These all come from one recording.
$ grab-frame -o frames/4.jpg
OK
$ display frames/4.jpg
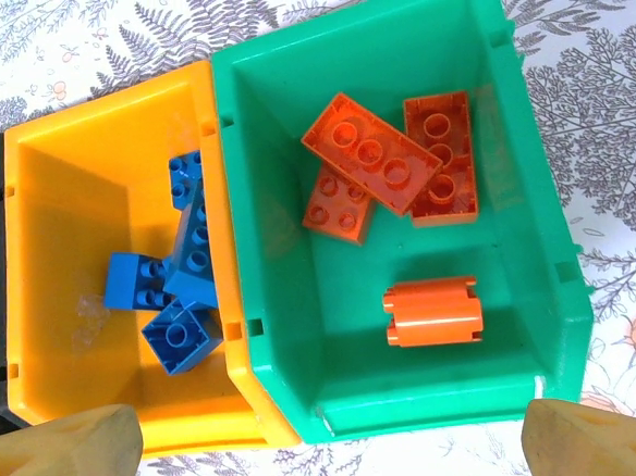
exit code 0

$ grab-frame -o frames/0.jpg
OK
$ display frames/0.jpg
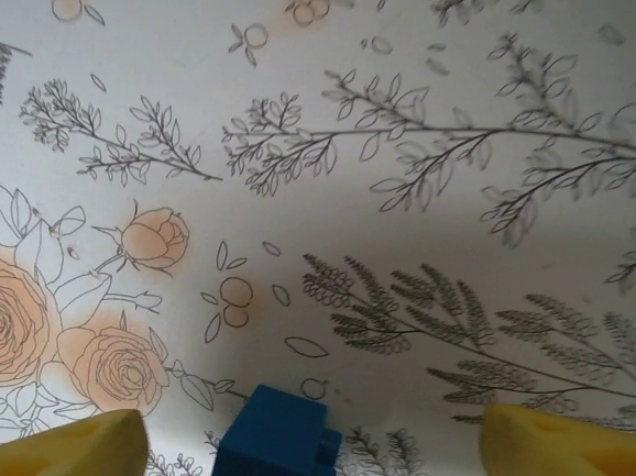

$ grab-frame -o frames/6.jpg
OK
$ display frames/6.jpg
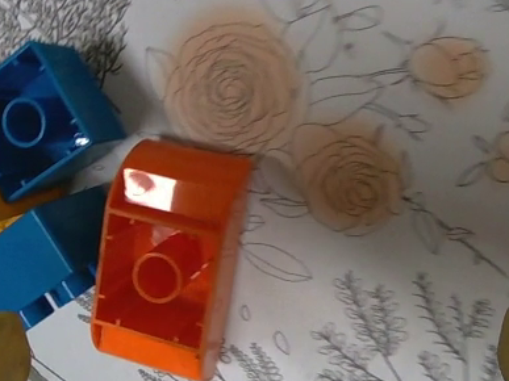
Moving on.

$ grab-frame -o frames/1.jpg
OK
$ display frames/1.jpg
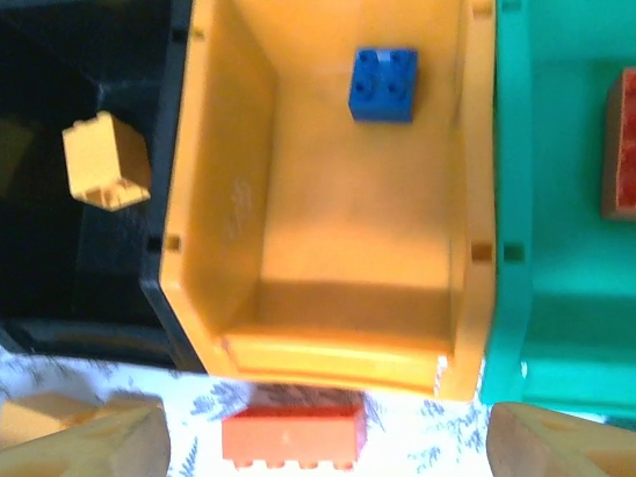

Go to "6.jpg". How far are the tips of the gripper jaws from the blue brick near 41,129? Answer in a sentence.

The blue brick near 41,129 is 8.7cm away.

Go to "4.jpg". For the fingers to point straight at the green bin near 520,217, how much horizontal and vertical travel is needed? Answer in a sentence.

Correction is 7.4cm to the right and 1.8cm up.

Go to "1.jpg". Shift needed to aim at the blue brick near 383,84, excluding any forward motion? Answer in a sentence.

Move the gripper 3.0cm to the right and 5.3cm up.

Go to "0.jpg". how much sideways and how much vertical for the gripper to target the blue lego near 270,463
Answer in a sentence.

Shift it 0.9cm to the left and 0.0cm down.

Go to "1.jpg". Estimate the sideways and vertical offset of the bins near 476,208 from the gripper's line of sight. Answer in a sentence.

I'd say 5.1cm to the right and 2.2cm up.

